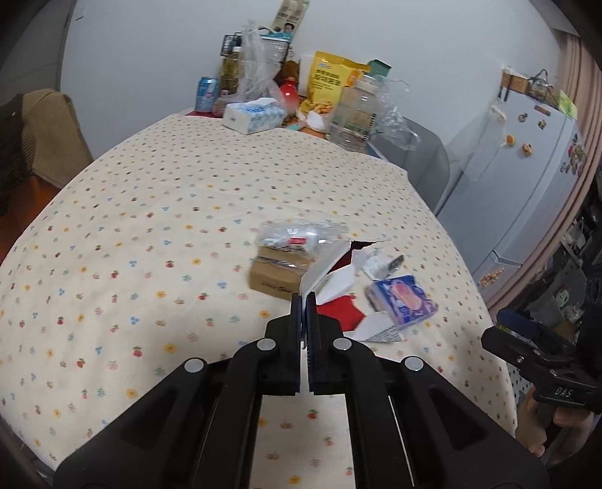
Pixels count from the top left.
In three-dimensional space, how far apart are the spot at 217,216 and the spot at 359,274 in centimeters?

The distance is about 17.4 centimetres.

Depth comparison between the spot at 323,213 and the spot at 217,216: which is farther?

The spot at 323,213 is further.

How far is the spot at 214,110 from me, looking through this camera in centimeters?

Close to 55.4 centimetres.

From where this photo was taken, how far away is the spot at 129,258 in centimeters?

The spot at 129,258 sits about 17.3 centimetres away.

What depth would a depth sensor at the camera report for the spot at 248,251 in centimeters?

22.9 centimetres from the camera.

